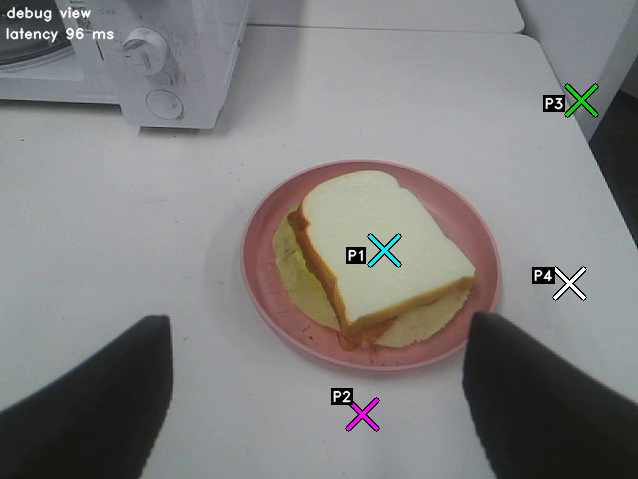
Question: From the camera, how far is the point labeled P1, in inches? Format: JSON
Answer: {"value_in": 14.8}

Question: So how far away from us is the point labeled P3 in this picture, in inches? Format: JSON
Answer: {"value_in": 22.0}

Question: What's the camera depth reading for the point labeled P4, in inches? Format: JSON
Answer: {"value_in": 16.5}

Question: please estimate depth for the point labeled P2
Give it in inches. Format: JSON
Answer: {"value_in": 13.7}

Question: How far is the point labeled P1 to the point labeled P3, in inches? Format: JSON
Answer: {"value_in": 13.4}

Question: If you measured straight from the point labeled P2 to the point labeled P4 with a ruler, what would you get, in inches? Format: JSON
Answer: {"value_in": 8.3}

